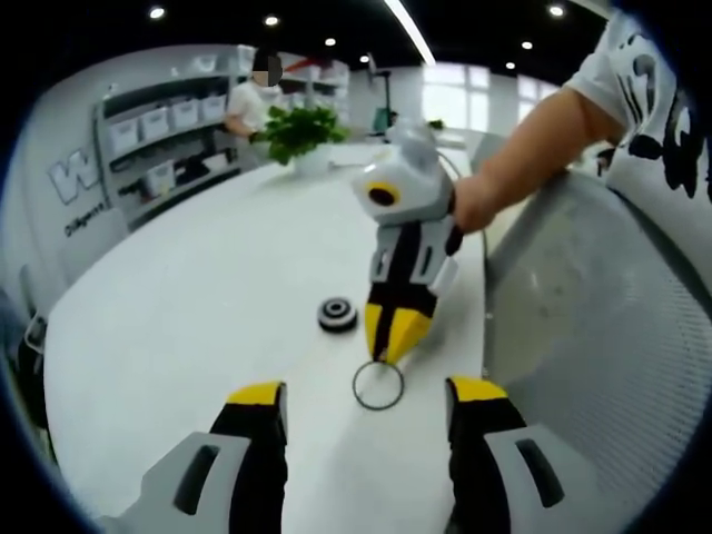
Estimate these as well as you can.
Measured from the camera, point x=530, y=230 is 10.3 in away.
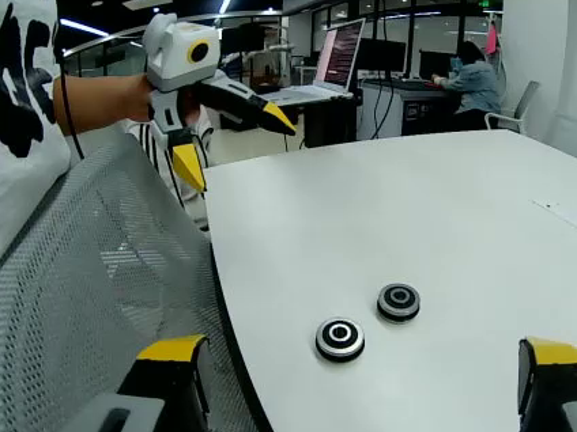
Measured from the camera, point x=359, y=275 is 12.6 in away.
